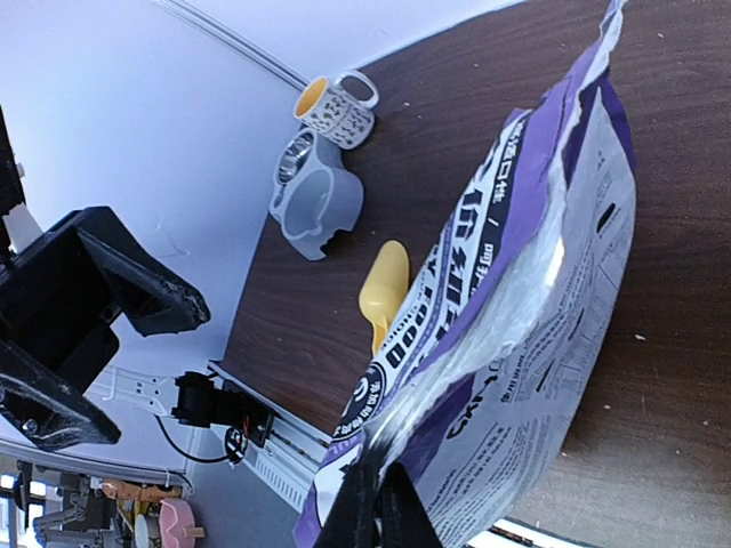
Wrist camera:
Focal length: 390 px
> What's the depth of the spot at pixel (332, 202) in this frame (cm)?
That's 57.7 centimetres.
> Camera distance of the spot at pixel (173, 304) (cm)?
Roughly 14.2 centimetres from the viewpoint.
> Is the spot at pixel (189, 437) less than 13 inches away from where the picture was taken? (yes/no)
No.
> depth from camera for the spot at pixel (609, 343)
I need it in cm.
Depth: 28.7 centimetres.
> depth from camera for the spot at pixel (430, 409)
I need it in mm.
Roughly 86 millimetres from the viewpoint.
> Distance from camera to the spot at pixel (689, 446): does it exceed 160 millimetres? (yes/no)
Yes.
